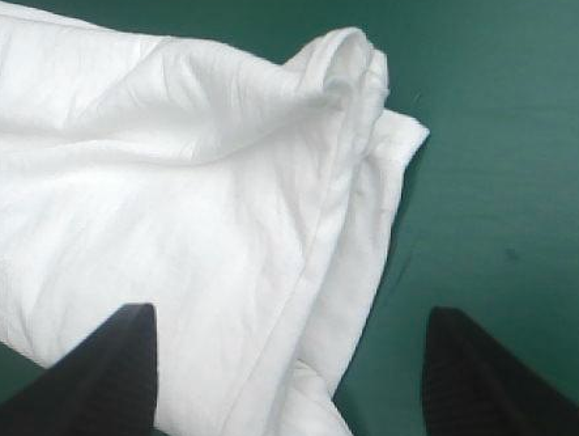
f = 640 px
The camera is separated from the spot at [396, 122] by 24.5 cm.
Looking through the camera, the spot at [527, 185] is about 23.3 cm away.
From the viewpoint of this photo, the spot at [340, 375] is 24.2 cm away.
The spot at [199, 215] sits 26.4 cm from the camera.
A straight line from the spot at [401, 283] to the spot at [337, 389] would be 4.6 cm long.
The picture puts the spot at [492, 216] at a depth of 23.6 cm.
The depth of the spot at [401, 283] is 24.4 cm.
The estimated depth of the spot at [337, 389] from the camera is 24.6 cm.
